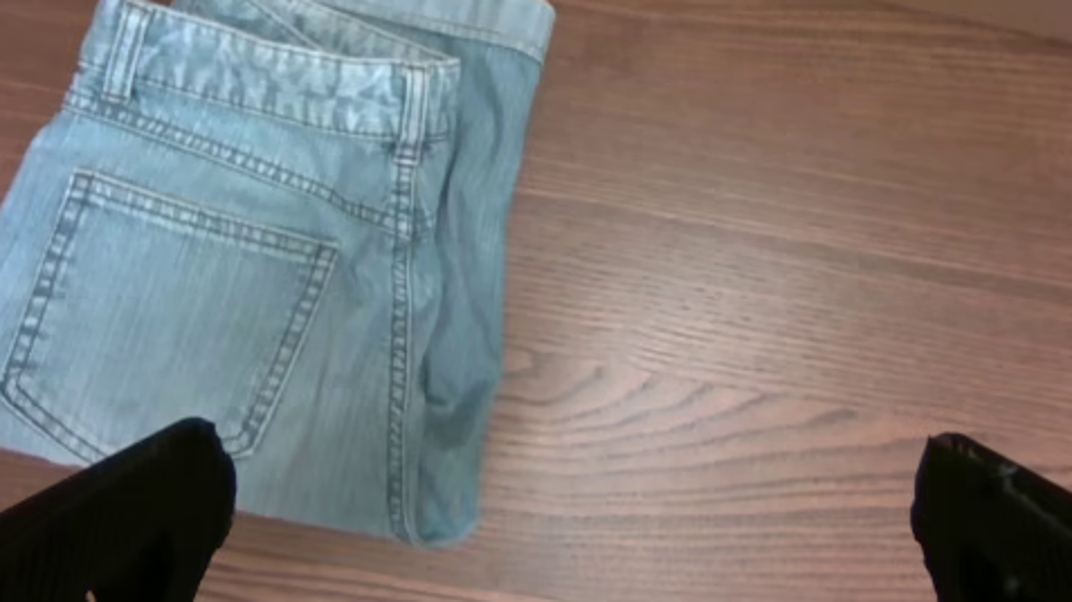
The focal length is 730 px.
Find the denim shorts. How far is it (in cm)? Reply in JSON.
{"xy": [239, 268], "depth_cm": 35.9}
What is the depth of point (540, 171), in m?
0.423
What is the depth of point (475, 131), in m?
0.397
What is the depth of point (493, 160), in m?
0.397
